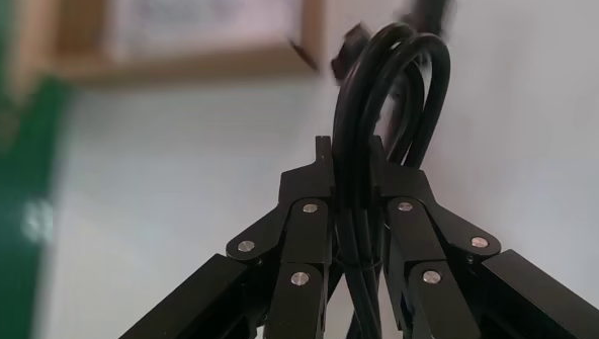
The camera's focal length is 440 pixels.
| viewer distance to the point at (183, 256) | 12 inches |
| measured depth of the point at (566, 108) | 10 inches |
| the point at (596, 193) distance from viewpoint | 9 inches |
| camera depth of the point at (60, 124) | 14 inches |
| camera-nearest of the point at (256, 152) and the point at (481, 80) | the point at (481, 80) |
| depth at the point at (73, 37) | 13 inches |
